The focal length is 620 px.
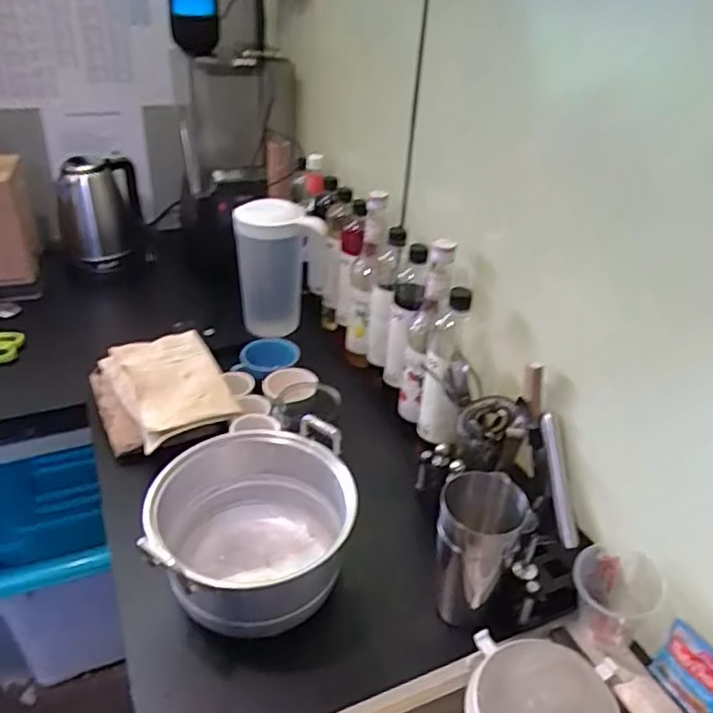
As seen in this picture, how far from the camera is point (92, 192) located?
4.059ft

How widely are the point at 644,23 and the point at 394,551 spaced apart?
3.578ft

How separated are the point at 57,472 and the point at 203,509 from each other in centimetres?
81.5

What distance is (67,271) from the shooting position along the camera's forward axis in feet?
4.274

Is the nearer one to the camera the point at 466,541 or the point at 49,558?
the point at 466,541

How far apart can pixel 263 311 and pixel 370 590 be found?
24.02 inches

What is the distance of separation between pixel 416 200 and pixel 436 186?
5.7cm

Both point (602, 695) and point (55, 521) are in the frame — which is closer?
point (602, 695)

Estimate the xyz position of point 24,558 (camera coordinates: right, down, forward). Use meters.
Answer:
(-0.696, 0.423, 1.291)

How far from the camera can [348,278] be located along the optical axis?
43.14 inches

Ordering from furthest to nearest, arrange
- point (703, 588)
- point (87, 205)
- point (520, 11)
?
point (87, 205), point (520, 11), point (703, 588)

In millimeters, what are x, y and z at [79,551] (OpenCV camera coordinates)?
(-571, 402, 1270)

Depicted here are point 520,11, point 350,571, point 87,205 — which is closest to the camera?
point 350,571

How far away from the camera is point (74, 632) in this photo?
1.513 m

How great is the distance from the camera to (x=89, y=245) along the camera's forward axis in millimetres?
1301

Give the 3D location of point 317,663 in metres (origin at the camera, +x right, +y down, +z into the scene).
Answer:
(-0.043, 0.336, 0.674)

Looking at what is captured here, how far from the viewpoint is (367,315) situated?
1081 mm

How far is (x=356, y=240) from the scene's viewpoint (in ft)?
3.602

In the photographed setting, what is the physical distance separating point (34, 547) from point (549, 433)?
3.654 ft

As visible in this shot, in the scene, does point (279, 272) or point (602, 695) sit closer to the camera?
point (602, 695)

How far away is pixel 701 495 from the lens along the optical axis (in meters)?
0.666

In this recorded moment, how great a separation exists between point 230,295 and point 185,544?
2.325ft

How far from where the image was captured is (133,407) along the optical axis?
87.4cm
